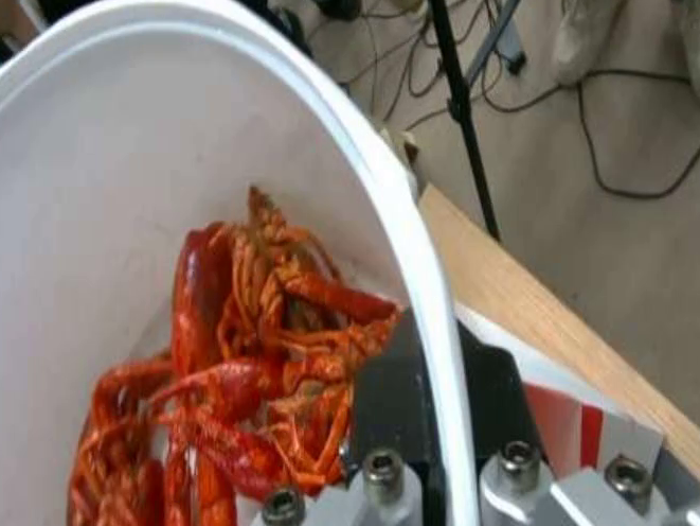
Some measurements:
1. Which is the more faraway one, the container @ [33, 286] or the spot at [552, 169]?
The spot at [552, 169].
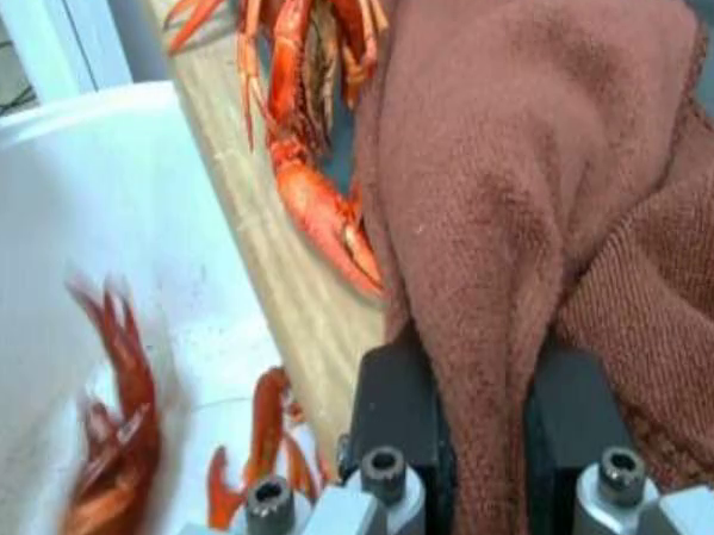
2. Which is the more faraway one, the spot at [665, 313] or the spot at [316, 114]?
The spot at [316, 114].
